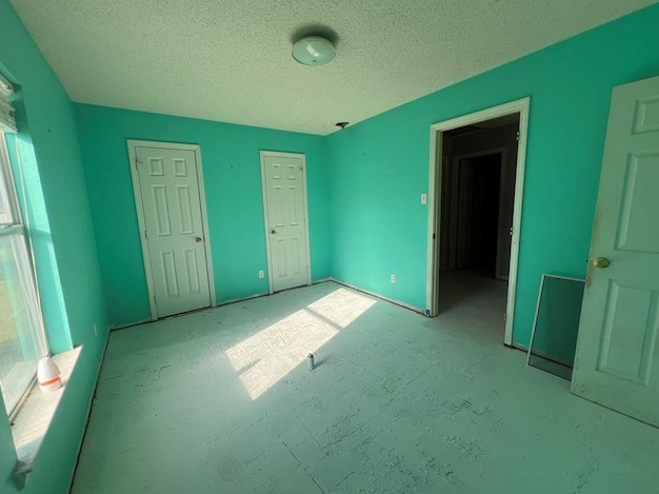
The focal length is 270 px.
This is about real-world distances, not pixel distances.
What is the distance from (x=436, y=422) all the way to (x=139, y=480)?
158 centimetres

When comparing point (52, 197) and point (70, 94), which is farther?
point (70, 94)

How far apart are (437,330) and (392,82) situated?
2.34 metres

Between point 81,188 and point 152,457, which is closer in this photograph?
point 152,457

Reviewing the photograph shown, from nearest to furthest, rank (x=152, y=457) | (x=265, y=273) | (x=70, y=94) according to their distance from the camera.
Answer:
(x=152, y=457), (x=70, y=94), (x=265, y=273)

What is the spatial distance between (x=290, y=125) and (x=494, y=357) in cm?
341

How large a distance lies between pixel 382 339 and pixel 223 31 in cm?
260

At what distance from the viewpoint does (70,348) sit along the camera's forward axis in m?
1.67

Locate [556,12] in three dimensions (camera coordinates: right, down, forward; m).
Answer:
(1.29, -1.34, 1.56)

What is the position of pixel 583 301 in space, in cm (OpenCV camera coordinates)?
(161, 35, 173)

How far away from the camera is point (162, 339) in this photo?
2729 millimetres

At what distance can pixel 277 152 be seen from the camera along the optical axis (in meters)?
3.80

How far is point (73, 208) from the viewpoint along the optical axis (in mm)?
2088

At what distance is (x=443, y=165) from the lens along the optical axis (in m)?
4.74

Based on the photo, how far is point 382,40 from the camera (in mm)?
1770

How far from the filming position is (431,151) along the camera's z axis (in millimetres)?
2759

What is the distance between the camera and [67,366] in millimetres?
1528

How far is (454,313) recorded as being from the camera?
3082mm

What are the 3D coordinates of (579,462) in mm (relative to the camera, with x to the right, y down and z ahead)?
(1228, 1059, 1339)

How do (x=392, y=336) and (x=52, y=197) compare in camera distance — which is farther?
(x=392, y=336)

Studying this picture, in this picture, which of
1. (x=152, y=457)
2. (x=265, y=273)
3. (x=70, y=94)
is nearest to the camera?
(x=152, y=457)

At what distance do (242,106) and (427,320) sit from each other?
298 centimetres

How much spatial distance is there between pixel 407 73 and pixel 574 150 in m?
1.34
